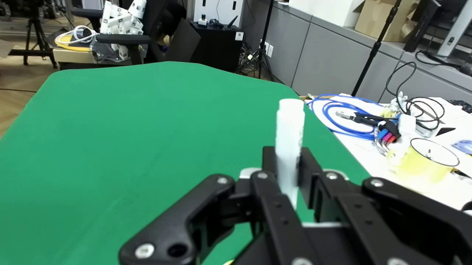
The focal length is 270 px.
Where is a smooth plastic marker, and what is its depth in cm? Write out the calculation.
Location: (290, 114)
Edge pixels: (275, 152), (299, 154)
Apparent size = √((299 - 275)² + (154 - 152)²) = 24 px
Physical size ≈ 1.4 cm
Distance = focal length × physical size / apparent size = 270 × 1.4 / 24 = 15.8 cm
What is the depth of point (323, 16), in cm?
220.6
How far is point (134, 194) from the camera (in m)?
0.42
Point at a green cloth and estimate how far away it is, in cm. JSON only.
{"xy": [123, 131], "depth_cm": 55.0}
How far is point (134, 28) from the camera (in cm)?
161.1
